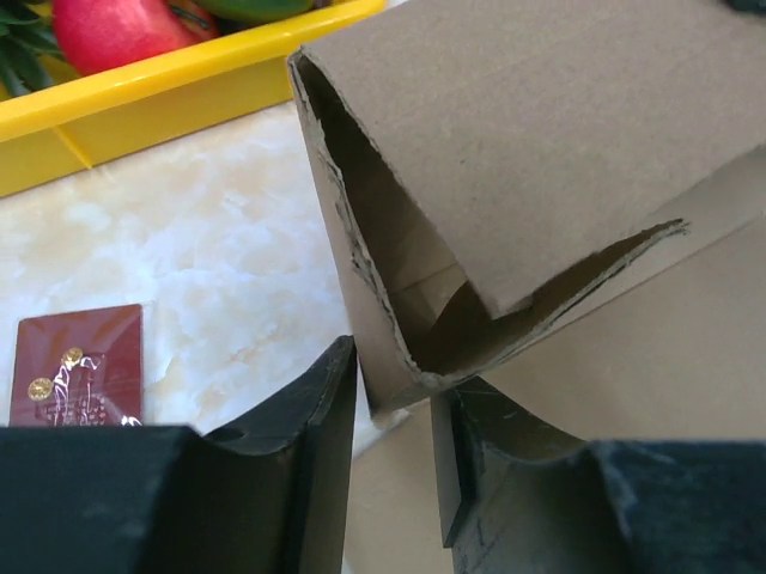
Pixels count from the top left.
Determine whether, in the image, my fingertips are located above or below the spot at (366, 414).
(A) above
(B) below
A
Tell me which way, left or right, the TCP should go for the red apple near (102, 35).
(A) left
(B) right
A
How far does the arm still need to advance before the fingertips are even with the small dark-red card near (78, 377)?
2.9 centimeters
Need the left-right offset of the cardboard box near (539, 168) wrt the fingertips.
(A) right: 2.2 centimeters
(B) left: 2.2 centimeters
A
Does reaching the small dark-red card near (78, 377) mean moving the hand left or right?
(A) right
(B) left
B
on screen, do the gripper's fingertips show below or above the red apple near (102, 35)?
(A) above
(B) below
B
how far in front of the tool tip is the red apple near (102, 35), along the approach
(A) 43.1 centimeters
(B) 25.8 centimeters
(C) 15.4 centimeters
C
